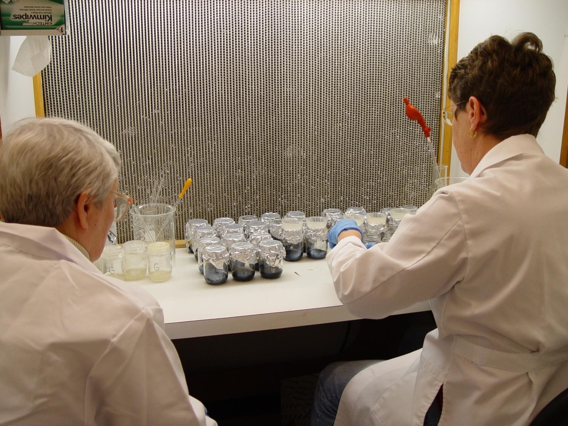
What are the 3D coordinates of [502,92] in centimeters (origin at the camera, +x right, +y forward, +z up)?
(49, 104, 27)

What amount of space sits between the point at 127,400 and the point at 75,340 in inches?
5.3

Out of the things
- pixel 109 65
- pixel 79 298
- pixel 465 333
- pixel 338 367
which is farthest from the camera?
pixel 109 65

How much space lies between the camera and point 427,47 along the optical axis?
1866 mm

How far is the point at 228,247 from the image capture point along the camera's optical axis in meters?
1.53

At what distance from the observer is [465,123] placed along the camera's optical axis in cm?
113

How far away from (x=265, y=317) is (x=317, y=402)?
331 millimetres

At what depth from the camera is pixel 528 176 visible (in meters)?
0.95

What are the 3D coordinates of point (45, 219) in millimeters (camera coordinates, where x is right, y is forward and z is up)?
(-418, 807, -11)

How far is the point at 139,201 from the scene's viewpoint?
1775 mm

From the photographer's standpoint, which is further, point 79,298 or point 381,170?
point 381,170

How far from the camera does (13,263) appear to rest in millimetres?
741

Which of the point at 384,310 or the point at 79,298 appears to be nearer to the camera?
the point at 79,298

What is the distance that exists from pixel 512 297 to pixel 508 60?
0.53 m

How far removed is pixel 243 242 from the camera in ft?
4.93

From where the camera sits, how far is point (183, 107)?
68.4 inches

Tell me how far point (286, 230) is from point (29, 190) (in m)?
0.97

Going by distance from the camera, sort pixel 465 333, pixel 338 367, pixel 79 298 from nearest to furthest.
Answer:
pixel 79 298
pixel 465 333
pixel 338 367

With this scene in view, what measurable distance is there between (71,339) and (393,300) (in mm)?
643

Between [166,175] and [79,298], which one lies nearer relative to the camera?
[79,298]

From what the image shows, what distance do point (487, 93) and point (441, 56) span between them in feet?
3.05

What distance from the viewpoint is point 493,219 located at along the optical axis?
900mm

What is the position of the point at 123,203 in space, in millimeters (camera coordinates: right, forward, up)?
(-360, 1033, 22)
